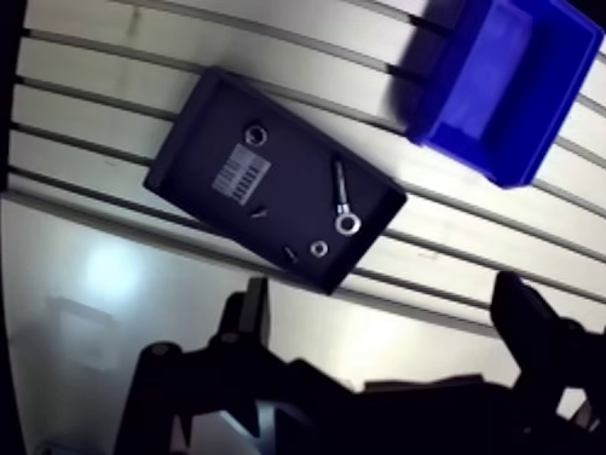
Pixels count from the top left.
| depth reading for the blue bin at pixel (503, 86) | 38.9 cm. |
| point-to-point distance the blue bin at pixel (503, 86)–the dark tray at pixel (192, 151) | 29.6 cm. |
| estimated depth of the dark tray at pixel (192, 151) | 41.8 cm. |
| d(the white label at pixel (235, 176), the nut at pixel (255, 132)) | 4.7 cm. |
